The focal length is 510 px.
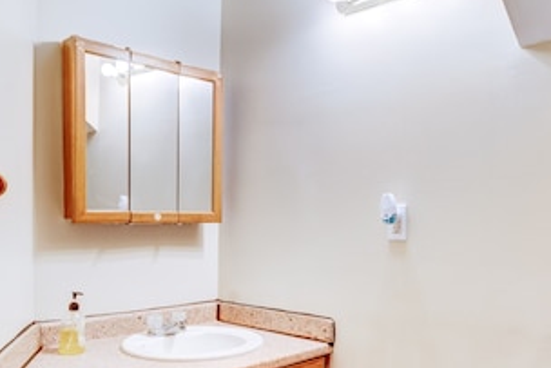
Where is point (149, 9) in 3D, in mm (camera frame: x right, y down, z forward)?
(-490, -675, 2140)

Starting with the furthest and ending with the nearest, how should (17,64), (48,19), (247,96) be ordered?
(247,96), (48,19), (17,64)

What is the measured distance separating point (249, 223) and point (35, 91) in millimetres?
917

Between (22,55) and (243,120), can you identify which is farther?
(243,120)

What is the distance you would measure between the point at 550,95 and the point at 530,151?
16 cm

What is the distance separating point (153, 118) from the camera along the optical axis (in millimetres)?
2035

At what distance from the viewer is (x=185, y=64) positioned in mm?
2228

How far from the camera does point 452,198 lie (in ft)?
5.12

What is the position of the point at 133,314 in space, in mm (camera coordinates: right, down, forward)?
(-546, 511, 1985)

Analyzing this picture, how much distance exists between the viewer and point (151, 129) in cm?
203

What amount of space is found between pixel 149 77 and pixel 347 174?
2.76 ft

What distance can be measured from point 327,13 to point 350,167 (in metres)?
0.59

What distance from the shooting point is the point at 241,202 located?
223cm

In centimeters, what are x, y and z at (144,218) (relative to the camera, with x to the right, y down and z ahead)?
(-49, 14, 196)

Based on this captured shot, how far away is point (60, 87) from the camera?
6.11 feet

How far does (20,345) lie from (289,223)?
1.00 m

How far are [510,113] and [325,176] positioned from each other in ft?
2.25

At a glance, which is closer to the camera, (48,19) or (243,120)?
(48,19)

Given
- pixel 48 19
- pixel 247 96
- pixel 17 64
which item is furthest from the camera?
pixel 247 96

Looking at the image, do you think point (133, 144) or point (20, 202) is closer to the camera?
point (20, 202)

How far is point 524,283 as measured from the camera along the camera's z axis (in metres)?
1.39

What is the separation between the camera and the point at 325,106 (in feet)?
6.37

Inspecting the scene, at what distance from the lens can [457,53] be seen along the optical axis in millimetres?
1598
